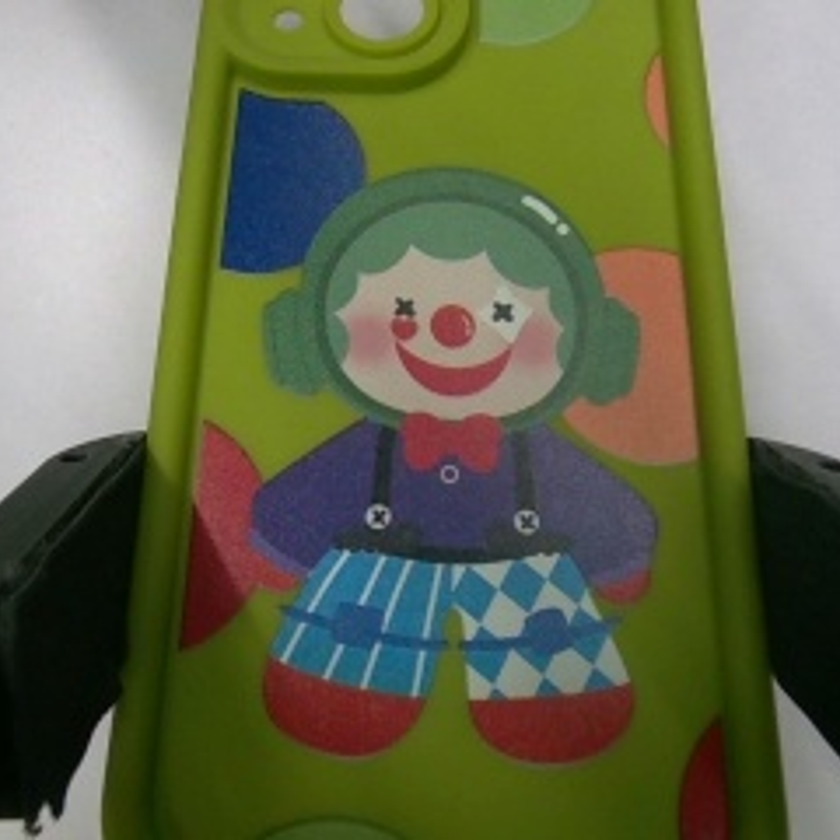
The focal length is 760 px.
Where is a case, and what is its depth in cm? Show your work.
Position in the image: (446, 439)
Edges: (152, 419), (740, 419)
Size in pixels = 740 - 152 = 588 px
Physical size ≈ 6.5 cm
Depth = focal length × physical size / size in pixels = 760 × 6.5 / 588 = 8.4 cm
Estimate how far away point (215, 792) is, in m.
0.074
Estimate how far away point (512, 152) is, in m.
0.095
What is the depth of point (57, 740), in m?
0.066
